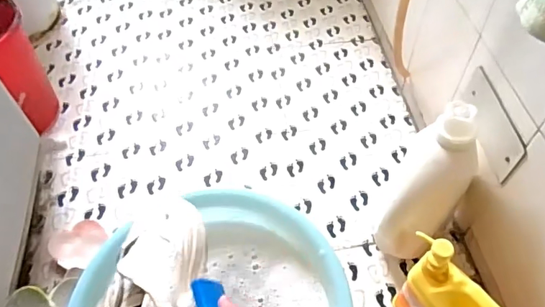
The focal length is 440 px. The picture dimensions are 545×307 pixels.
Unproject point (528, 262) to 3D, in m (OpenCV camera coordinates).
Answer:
(0.407, 0.173, 0.693)

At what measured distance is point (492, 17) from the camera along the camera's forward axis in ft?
2.17

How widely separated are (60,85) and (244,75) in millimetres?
471

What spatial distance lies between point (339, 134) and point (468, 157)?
1.283 ft

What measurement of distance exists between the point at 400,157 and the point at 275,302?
1.674 ft

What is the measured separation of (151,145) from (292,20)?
0.56 m

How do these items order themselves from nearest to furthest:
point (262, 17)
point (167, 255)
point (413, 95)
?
1. point (167, 255)
2. point (413, 95)
3. point (262, 17)

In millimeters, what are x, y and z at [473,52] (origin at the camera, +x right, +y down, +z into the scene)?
(350, -175, 736)

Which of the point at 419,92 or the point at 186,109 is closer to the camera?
the point at 419,92

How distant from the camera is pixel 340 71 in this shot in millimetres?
1159

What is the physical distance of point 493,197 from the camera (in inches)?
29.27

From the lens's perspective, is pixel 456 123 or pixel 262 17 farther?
pixel 262 17

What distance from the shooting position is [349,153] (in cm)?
101.3

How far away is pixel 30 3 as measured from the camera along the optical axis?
1154 mm

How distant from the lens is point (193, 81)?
1.15 meters

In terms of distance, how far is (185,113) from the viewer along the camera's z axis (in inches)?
43.11

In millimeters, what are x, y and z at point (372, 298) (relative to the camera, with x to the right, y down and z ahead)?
(185, 264, 828)

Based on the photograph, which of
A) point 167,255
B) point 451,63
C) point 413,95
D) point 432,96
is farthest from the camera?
point 413,95

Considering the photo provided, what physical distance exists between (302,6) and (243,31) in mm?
208

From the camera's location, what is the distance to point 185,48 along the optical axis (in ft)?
4.02

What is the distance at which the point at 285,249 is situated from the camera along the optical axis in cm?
66.2

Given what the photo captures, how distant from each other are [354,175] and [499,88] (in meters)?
0.38

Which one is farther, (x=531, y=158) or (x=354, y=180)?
(x=354, y=180)
